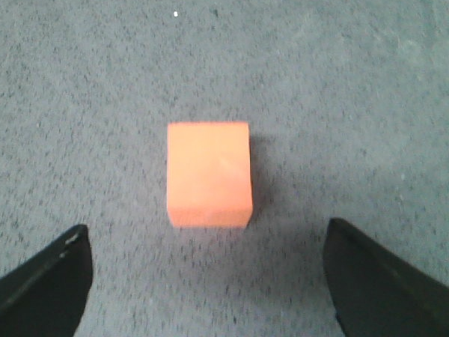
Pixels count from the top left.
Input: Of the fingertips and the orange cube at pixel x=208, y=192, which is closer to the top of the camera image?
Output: the orange cube at pixel x=208, y=192
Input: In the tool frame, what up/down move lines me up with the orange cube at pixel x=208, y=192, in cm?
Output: down by 4.5 cm
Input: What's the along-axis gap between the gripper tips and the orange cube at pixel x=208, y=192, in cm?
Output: 12.5 cm
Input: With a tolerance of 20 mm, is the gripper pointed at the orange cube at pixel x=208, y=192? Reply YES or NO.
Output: NO
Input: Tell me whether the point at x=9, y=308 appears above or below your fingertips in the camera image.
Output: below
